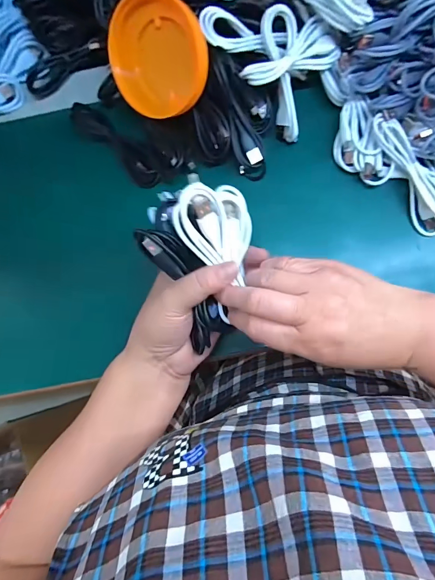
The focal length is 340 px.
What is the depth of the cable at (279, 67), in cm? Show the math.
Edges: (200, 12), (297, 137)
Actual size ≈ 15.2 cm
Size in the image = sqrt((297 - 200)^2 + (137 - 12)^2) = 158 px
Distance = focal length * actual size / size in the image = 340 * 15.2 / 158 = 32.7 cm
